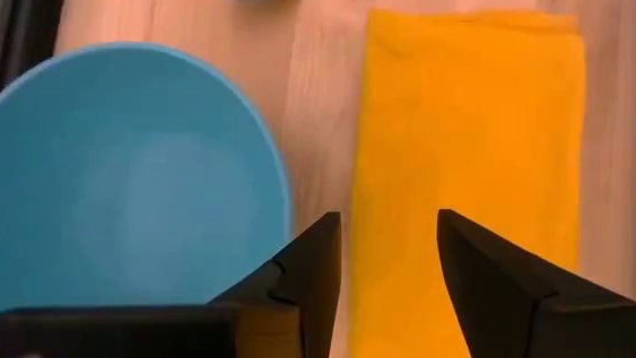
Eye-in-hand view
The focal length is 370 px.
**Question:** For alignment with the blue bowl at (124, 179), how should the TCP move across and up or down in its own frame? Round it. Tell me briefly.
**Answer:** Shift 0.13 m to the left and 0.02 m down.

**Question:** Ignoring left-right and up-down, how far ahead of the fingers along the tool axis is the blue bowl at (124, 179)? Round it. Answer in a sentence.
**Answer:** Ignoring sideways offset, the blue bowl at (124, 179) is ahead of the fingertips along the approach axis by 0.08 m.

